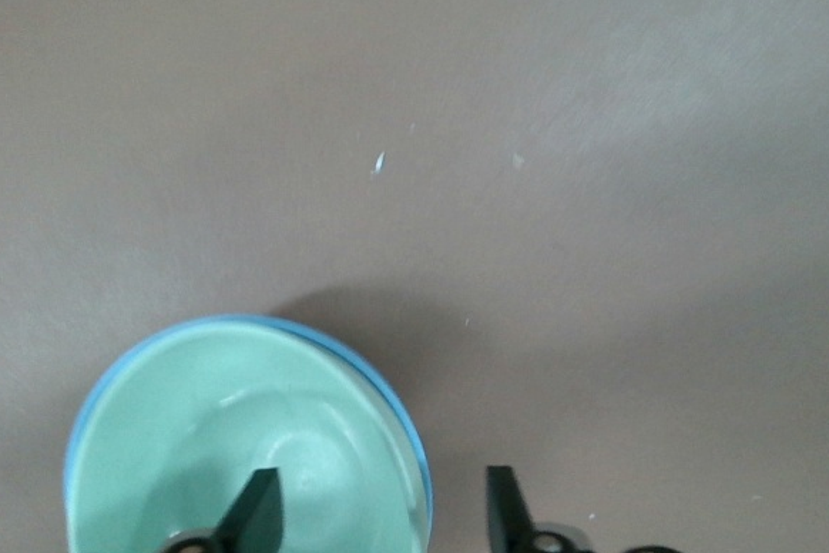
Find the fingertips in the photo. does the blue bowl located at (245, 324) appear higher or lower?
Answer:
higher
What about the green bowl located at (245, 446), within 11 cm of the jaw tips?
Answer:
yes
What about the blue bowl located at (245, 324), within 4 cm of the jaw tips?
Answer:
no
